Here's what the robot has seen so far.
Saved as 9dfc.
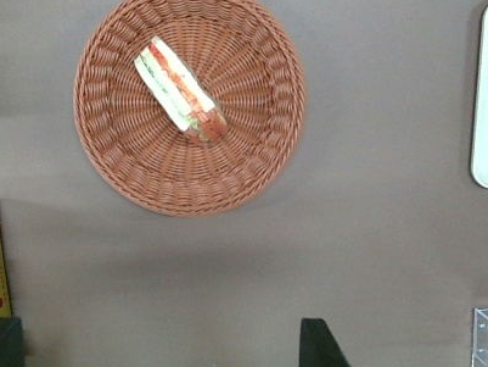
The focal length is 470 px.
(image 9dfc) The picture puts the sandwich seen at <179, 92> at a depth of 538 mm.
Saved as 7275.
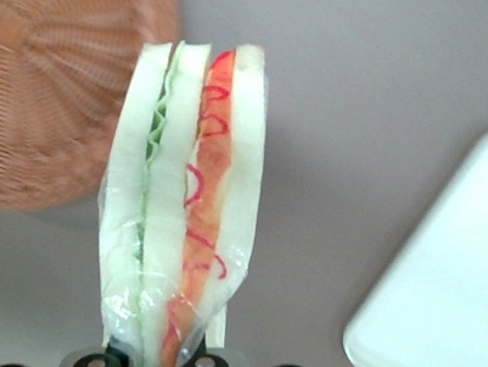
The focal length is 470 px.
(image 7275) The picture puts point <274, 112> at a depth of 414 mm.
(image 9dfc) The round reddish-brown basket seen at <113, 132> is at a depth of 625 mm.
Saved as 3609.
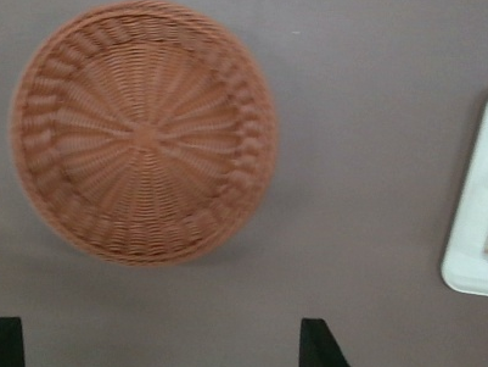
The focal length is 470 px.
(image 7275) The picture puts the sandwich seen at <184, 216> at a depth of 133 mm.
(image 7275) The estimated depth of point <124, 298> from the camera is 127 mm.
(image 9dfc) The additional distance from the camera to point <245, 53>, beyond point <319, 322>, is 481 mm.
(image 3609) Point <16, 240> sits 573 mm from the camera.
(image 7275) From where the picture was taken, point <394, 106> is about 411 mm away.
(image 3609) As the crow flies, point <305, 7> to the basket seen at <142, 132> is 238 mm.
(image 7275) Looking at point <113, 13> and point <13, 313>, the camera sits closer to point <113, 13>.
